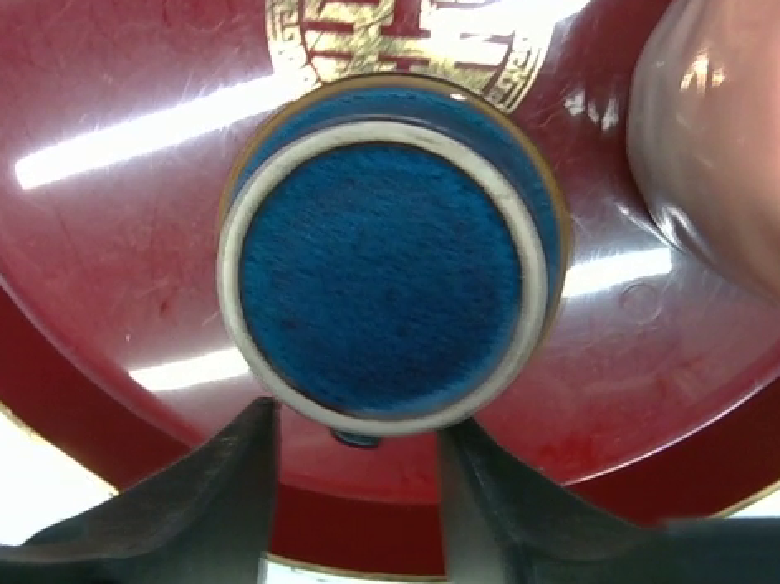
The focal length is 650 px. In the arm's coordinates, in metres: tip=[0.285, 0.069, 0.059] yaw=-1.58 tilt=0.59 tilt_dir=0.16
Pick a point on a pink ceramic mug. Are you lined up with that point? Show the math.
Pink ceramic mug: pixel (769, 128)
Where the gripper would land: (377, 353)
Gap right in the picture: about 0.060 m
Gap up in the picture: about 0.062 m
Picture right, in the arm's axes = (cos(yaw), sin(yaw)) = (cos(-1.58), sin(-1.58)) = (-0.009, -1.000)
Picture up, in the arm's axes = (-sin(yaw), cos(yaw)) = (1.000, -0.009)
Move = gap right * picture right + gap up * picture up = 0.060 * (-0.009, -1.000) + 0.062 * (1.000, -0.009) = (0.061, -0.061) m
Target = tip + move = (0.285, 0.069) + (0.061, -0.061) = (0.346, 0.008) m
Length of the move = sqrt(0.061^2 + (-0.061)^2) = 0.086 m
Lined up (within 0.02 m)? 0.086 >= 0.02, so no
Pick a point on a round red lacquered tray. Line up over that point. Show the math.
Round red lacquered tray: pixel (77, 78)
Where the gripper would land: (377, 353)
Gap right in the picture: about -0.080 m
Gap up in the picture: about 0.076 m
Picture right, in the arm's axes = (cos(yaw), sin(yaw)) = (cos(-1.58), sin(-1.58)) = (-0.009, -1.000)
Picture up, in the arm's axes = (-sin(yaw), cos(yaw)) = (1.000, -0.009)
Move = gap right * picture right + gap up * picture up = -0.080 * (-0.009, -1.000) + 0.076 * (1.000, -0.009) = (0.077, 0.079) m
Target = tip + move = (0.285, 0.069) + (0.077, 0.079) = (0.362, 0.148) m
Length of the move = sqrt(0.077^2 + 0.079^2) = 0.110 m
Lined up to begin with (within 0.02 m)? 0.110 >= 0.02, so no
